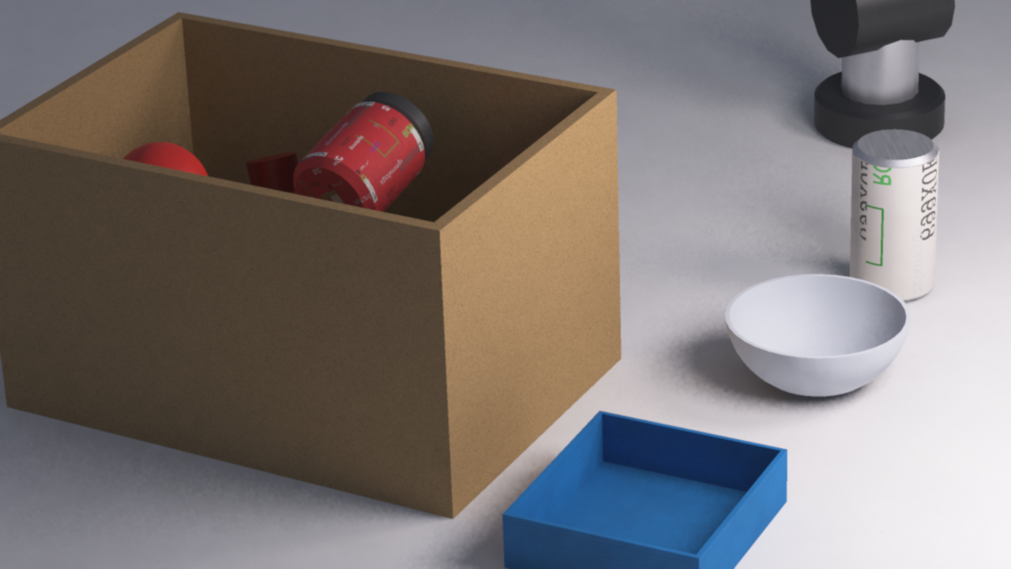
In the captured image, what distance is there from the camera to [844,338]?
91.81 inches

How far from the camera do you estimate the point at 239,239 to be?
2.126 m

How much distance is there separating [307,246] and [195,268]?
101 millimetres

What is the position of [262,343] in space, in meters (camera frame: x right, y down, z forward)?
(-0.169, 0.041, 2.155)

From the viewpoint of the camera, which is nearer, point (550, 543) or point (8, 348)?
point (550, 543)

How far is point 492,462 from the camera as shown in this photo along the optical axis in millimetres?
2176

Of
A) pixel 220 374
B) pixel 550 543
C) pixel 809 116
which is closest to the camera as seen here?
pixel 550 543

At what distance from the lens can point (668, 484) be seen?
7.099ft

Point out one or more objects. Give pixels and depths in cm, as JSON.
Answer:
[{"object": "cylinder", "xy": [273, 171], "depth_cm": 229.8}, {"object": "bowl", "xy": [817, 332], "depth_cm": 233.9}]

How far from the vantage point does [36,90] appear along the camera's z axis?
2.849 m

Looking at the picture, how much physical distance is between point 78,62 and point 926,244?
0.906m

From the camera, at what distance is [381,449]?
2143mm

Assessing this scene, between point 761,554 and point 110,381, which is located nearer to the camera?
point 761,554

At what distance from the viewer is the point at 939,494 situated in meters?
2.146

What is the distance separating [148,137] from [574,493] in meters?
0.473

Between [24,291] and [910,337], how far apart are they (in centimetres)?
66.6

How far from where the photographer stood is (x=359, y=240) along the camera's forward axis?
2.076 meters

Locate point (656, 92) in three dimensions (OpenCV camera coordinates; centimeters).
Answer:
(13.6, -17.3, 279.8)
